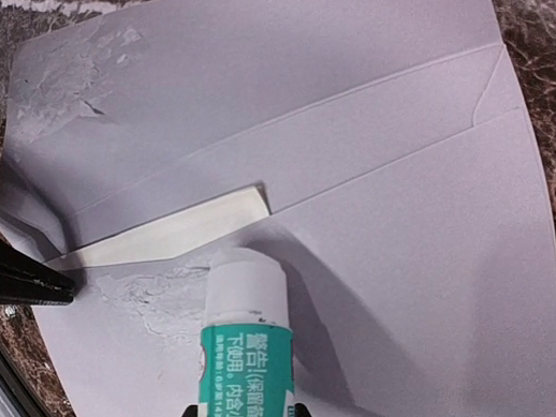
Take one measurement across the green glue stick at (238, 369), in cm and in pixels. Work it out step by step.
Real size: about 2.0 cm
Opposite edges: (203, 369), (291, 369)
Size in the image = 291 - 203 = 88 px
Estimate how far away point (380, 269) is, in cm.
9.0
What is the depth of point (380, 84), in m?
0.081
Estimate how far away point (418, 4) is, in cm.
7.2
